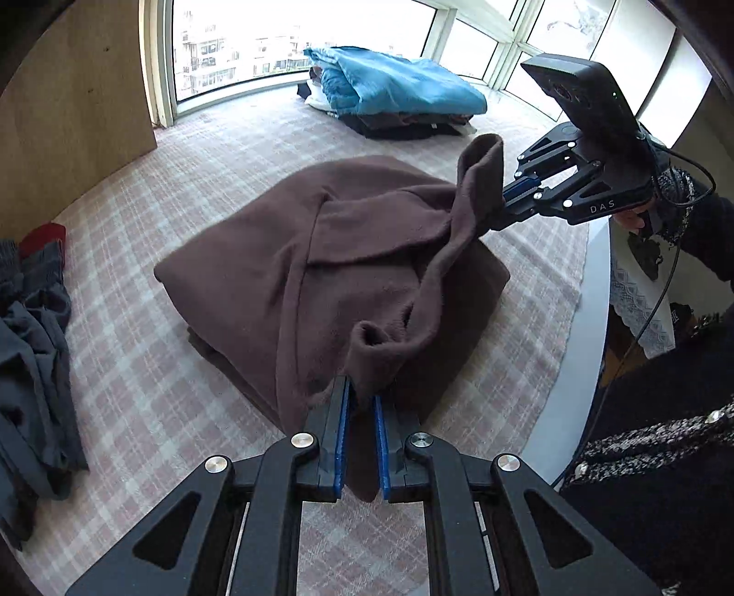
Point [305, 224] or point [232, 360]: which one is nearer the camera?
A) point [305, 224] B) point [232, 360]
B
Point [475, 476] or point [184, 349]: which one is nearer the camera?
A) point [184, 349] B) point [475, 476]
B
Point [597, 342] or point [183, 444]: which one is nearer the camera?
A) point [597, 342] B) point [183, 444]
B
